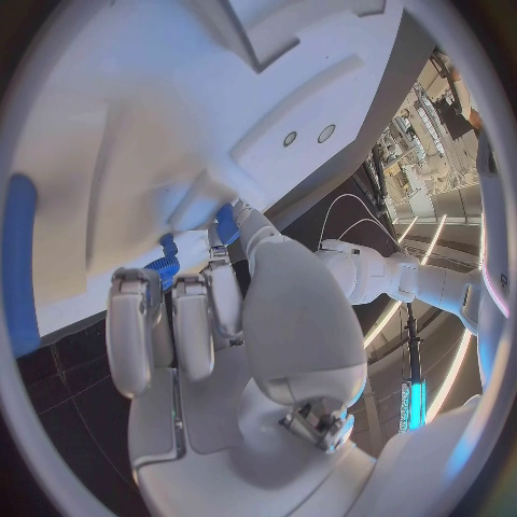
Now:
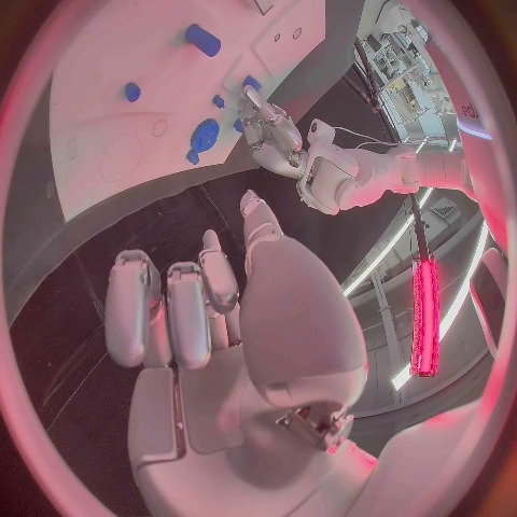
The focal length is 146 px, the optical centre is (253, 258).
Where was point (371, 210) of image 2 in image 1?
[360, 307]
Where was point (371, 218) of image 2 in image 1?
[360, 314]
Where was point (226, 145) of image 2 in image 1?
[199, 264]
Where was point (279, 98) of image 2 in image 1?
[278, 209]
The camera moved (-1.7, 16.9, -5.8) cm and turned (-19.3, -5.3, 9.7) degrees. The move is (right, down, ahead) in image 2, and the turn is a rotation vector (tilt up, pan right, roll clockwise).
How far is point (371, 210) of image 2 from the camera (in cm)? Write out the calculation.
In image 1: (360, 307)
Lens distortion: too large to triangulate
Estimated depth ≈ 99.4 cm
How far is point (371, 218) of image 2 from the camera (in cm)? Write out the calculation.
In image 1: (360, 314)
Lens distortion: too large to triangulate
Estimated depth ≈ 101.4 cm
